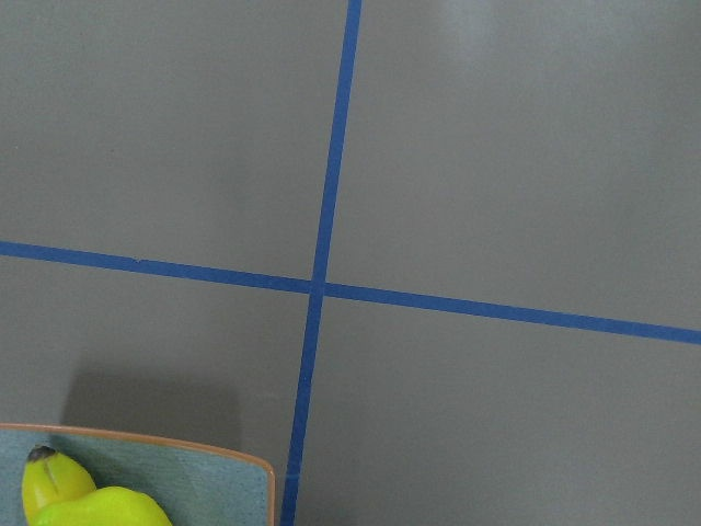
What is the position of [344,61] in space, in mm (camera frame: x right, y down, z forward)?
(-5, -153, 383)

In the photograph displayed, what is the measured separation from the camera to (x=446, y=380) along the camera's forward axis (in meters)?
0.38

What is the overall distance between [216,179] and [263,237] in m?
0.06

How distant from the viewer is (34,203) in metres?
0.38

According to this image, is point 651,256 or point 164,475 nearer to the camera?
point 164,475

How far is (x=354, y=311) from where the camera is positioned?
1.235 feet

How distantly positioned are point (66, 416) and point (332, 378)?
0.20m

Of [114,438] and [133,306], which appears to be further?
[133,306]

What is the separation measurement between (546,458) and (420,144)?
0.823 ft

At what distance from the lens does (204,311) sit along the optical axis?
0.38m

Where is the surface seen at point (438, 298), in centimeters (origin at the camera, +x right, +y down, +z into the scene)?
(6.5, 2.5, 37.8)

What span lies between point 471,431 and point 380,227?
0.540 ft

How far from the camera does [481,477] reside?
37.3 cm

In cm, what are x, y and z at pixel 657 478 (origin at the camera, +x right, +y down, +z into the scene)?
(22.8, 15.8, 37.5)

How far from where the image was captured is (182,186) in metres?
0.38

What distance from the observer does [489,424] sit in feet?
1.23

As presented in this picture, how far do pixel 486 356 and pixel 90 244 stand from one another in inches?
11.99

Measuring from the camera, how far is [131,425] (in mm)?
371

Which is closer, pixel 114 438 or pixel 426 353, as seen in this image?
pixel 114 438

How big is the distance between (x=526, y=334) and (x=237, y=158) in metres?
0.25

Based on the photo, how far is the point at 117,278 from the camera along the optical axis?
0.38 metres
